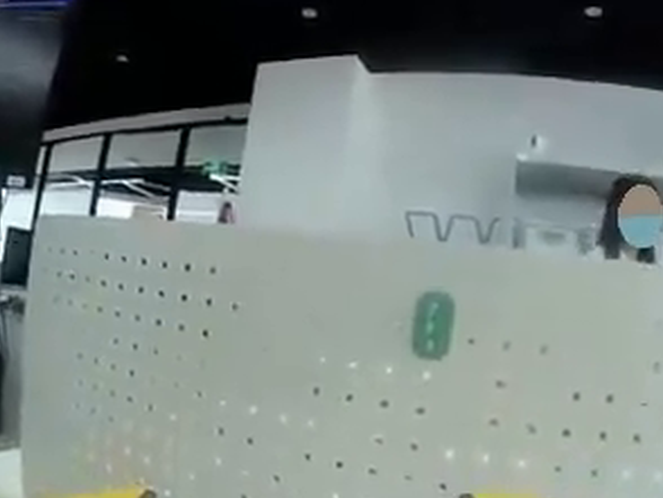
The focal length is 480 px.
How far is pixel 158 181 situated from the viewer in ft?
13.789

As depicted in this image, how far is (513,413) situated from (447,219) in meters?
2.551

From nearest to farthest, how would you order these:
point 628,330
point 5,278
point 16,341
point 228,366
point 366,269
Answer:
point 628,330, point 366,269, point 228,366, point 16,341, point 5,278

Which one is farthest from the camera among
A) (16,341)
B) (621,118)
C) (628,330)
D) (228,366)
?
(621,118)

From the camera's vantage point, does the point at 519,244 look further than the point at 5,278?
No

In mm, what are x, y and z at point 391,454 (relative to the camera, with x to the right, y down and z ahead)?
(43, 142, 308)

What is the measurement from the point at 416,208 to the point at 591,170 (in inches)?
43.81

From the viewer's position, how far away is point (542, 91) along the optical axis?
2655 mm

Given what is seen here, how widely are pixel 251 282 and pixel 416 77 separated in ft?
9.569

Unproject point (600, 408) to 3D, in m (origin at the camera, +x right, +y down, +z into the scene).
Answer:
(0.178, 0.101, 0.264)

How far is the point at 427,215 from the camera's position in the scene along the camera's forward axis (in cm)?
280.3

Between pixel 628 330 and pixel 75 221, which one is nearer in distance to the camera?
pixel 628 330

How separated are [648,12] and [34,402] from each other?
9.918 ft

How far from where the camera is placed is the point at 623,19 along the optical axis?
6.920ft

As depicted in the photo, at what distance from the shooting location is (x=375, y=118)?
3.017 m

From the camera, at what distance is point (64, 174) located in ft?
15.448

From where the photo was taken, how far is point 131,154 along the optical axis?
14.316 feet

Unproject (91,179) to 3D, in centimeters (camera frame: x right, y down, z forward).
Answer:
(-251.4, -76.5, 454.3)

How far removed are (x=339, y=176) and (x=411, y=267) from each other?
2511 millimetres

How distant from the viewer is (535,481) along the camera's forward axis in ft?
0.891

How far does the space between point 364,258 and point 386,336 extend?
0.187 feet

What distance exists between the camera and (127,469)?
0.387 m

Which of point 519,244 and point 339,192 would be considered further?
point 339,192
